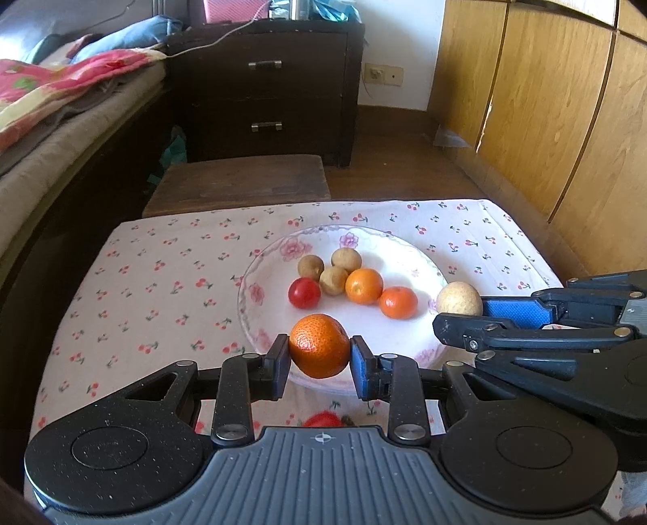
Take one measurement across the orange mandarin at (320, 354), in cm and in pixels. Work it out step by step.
Physical span ≈ 3.2 cm
Edges: (316, 313), (323, 378)
Span in pixels = √((323 - 316)² + (378 - 313)²) = 65 px
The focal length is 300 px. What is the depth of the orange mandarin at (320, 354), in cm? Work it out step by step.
Depth = focal length × physical span / span in pixels = 300 × 3.2 / 65 = 14.8 cm
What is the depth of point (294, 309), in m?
0.269
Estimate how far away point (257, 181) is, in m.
0.435
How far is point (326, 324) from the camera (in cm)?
14.4
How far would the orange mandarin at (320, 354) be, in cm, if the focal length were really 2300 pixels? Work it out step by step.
Depth = focal length × physical span / span in pixels = 2300 × 3.2 / 65 = 113.2 cm
